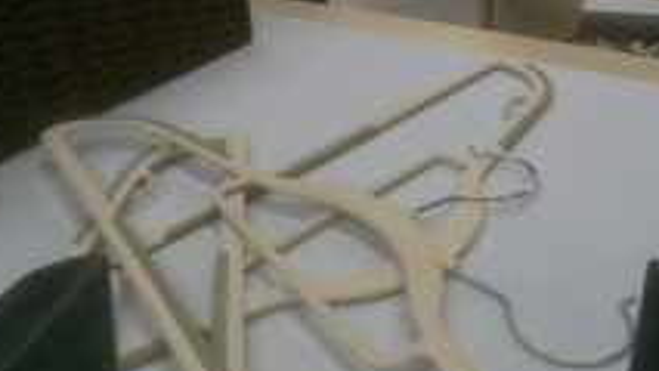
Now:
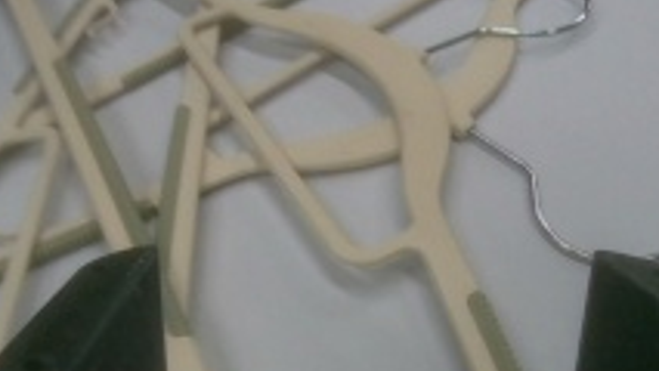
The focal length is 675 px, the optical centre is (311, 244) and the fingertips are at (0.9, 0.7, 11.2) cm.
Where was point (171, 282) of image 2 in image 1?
out of view
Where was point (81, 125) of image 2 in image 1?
[141, 264]
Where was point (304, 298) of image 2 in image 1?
out of view
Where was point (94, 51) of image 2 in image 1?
[135, 211]
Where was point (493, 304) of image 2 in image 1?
out of view
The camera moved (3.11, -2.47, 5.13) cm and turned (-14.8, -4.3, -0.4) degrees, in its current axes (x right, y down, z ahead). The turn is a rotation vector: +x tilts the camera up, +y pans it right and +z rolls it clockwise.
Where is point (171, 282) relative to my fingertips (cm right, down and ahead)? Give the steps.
Same point in image 1: out of view, so can't triangulate
Estimated depth ≈ 20.3 cm
Right of the camera = (x - centre x) · depth / focal length = (171 - 311) · 20.3 / 675 = -4.2 cm
Down from the camera = (y - centre y) · depth / focal length = (282 - 244) · 20.3 / 675 = 1.1 cm
From the fingertips = (right, down, depth) - fingertips = (-4.2, 1.1, 20.3) - (0.9, 0.7, 11.2) = (-5.1, 0.4, 9.1) cm
Is that point where the fingertips would close? no
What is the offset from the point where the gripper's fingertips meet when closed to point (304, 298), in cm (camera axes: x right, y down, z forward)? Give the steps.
Same point in image 1: out of view, so can't triangulate
Estimated depth ≈ 20.0 cm
Right of the camera = (x - centre x) · depth / focal length = (304 - 311) · 20.0 / 675 = -0.2 cm
Down from the camera = (y - centre y) · depth / focal length = (298 - 244) · 20.0 / 675 = 1.6 cm
From the fingertips = (right, down, depth) - fingertips = (-0.2, 1.6, 20.0) - (0.9, 0.7, 11.2) = (-1.1, 0.9, 8.8) cm
Is that point where the fingertips would close? no
